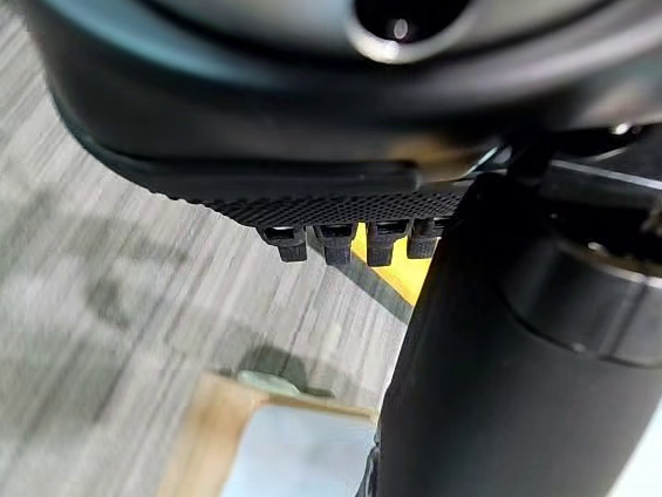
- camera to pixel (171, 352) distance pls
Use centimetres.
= 66.5
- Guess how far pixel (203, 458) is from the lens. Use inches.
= 22.8
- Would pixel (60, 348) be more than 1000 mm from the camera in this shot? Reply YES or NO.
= NO.
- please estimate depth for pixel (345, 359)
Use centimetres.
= 101.7
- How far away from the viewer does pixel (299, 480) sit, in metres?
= 0.443
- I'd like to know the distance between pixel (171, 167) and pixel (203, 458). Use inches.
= 25.6
